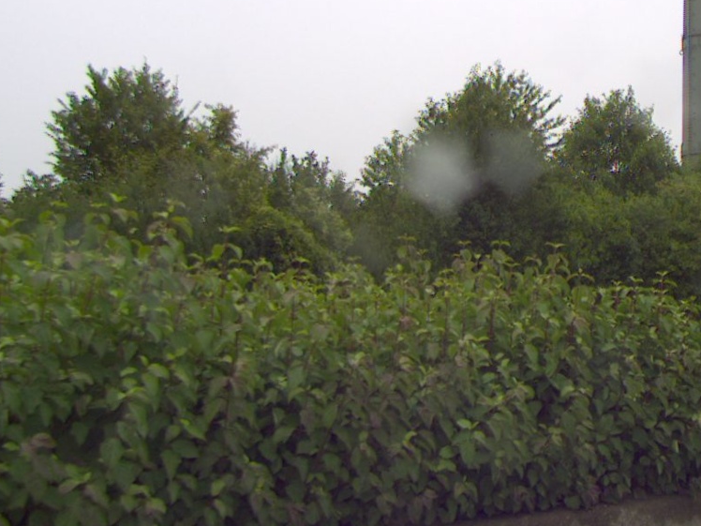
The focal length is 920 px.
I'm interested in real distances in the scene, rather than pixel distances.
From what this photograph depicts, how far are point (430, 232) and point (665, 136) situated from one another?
18919 millimetres

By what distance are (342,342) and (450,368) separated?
0.33m

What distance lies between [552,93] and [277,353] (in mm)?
36890

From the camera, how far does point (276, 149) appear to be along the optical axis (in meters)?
31.4

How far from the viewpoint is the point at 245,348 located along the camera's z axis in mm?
2601

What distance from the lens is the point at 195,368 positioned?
2539 millimetres

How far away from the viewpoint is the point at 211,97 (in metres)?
32.7

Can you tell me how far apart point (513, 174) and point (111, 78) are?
13.9m

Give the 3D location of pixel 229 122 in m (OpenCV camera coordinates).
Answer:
(-4.00, -4.57, 32.16)

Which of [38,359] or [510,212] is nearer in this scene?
[38,359]

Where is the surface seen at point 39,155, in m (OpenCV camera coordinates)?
(-10.29, -3.48, 32.71)

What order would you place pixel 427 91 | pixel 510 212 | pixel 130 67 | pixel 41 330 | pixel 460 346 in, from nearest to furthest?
pixel 41 330
pixel 460 346
pixel 510 212
pixel 130 67
pixel 427 91

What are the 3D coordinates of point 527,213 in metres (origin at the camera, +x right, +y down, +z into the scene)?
(5.80, -1.55, 29.70)

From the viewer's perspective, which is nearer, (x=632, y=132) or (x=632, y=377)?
(x=632, y=377)

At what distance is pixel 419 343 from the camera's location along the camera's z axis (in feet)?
8.87

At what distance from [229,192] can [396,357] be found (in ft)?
73.4

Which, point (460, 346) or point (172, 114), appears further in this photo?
point (172, 114)

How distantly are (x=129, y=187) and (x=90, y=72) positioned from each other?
954 cm

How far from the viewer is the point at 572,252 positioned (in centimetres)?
2860

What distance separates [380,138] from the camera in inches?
1409

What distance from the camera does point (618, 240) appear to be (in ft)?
95.8

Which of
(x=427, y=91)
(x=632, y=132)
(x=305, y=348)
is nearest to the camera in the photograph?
(x=305, y=348)

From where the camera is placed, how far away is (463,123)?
91.8ft
